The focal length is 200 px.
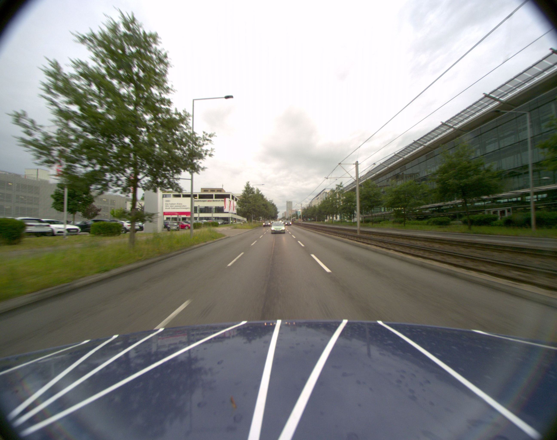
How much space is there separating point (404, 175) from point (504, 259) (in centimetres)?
6076

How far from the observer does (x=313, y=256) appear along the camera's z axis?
892cm

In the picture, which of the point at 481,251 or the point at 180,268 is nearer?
the point at 180,268

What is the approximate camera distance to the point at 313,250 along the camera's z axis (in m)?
10.5

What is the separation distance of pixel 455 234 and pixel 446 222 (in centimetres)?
1317

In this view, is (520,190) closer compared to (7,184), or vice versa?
(520,190)

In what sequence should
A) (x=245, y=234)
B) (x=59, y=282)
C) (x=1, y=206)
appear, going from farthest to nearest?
(x=1, y=206), (x=245, y=234), (x=59, y=282)

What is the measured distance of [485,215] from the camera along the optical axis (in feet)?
89.1

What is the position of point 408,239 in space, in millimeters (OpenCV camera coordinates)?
(8978, 1205, 13582)

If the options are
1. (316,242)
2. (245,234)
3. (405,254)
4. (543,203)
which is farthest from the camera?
(543,203)

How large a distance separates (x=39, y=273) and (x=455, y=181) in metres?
30.6

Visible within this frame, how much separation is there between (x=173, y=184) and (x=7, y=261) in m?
6.82

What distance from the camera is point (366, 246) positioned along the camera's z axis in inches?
452

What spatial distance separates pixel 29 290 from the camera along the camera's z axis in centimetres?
442

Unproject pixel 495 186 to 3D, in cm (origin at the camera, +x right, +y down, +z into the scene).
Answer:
(2189, -365, 1985)

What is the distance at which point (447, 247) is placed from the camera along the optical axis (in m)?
10.5

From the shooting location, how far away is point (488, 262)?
283 inches

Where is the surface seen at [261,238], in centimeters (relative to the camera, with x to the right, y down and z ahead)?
(-171, 155, 1827)

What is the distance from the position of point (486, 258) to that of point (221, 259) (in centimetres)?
1083

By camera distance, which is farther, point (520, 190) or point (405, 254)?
point (520, 190)

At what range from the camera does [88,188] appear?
295 inches

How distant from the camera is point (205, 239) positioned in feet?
49.8

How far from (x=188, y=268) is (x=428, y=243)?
1323 cm
